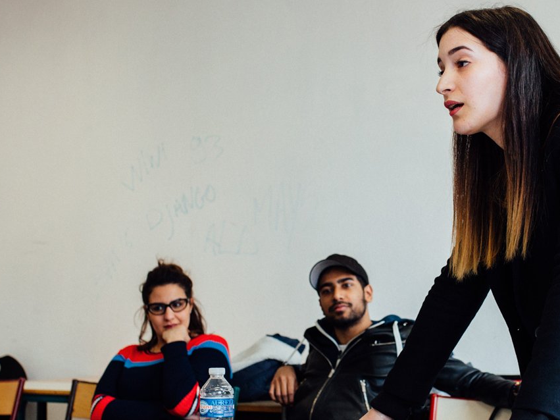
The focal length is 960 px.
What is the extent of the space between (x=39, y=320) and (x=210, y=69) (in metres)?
1.69

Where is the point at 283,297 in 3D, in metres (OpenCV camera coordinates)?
(0.02, 0.40, 4.43)

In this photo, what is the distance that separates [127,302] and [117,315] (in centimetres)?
10

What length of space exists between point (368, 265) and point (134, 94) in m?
1.65

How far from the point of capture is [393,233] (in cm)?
410

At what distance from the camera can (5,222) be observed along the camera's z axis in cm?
559

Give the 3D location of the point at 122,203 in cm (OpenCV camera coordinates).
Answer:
(-80, -4, 504)

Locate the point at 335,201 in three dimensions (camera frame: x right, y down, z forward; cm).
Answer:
(25, -4, 429)

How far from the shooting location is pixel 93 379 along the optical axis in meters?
4.92

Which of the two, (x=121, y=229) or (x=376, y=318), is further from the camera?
(x=121, y=229)

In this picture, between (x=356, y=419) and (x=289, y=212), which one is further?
(x=289, y=212)

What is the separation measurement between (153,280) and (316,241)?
41.1 inches

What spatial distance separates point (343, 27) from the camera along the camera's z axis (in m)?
4.34

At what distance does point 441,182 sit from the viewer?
157 inches

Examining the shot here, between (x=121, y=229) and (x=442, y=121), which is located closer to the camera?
(x=442, y=121)

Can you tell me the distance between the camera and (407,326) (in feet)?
10.9

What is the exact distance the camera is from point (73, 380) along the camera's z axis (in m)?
3.86

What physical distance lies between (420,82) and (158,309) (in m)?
1.51

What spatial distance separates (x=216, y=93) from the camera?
4.75m

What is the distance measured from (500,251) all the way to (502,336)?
281cm

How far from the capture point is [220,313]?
182 inches

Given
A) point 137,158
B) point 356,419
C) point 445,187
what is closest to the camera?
point 356,419

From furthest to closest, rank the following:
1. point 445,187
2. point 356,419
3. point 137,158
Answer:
1. point 137,158
2. point 445,187
3. point 356,419
